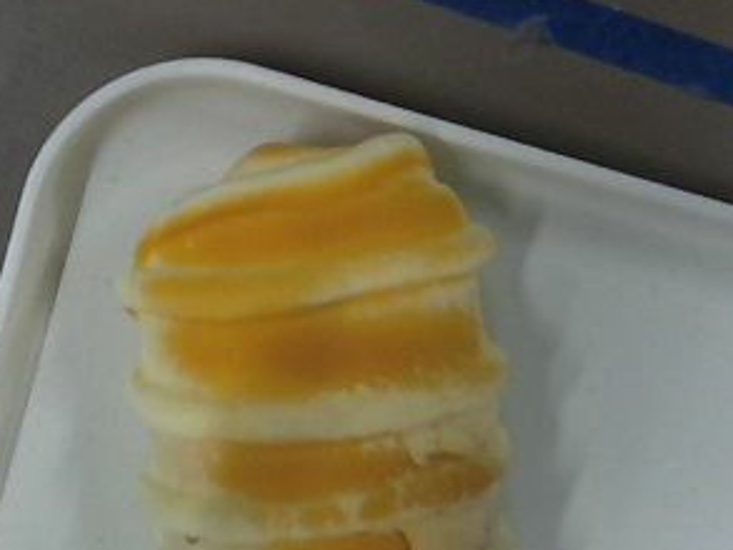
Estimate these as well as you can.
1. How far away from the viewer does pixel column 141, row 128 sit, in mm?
Estimated at 216 mm.
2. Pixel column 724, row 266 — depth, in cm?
Somewhere near 23.5 cm.
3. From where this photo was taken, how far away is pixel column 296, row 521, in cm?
18.9 cm or so.
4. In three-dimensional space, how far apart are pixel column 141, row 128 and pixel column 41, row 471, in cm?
It comes to 7.2 cm.
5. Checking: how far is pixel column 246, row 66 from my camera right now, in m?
About 0.208 m from the camera.
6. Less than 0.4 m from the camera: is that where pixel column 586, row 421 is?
Yes
